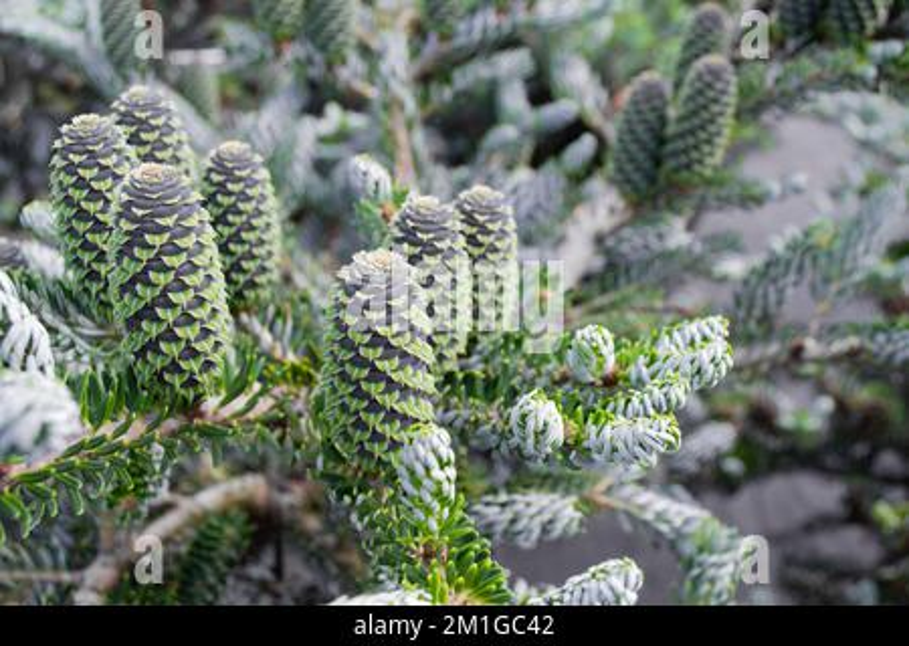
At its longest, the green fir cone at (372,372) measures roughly 5.8 centimeters.
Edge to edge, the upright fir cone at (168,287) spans 2.7 centimeters.
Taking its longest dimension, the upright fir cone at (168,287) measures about 5.8 centimeters.
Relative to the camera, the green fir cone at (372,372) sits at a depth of 34.8 centimeters.
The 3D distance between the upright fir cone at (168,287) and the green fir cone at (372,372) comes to 5.2 centimeters.
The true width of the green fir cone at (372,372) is 2.7 centimeters.
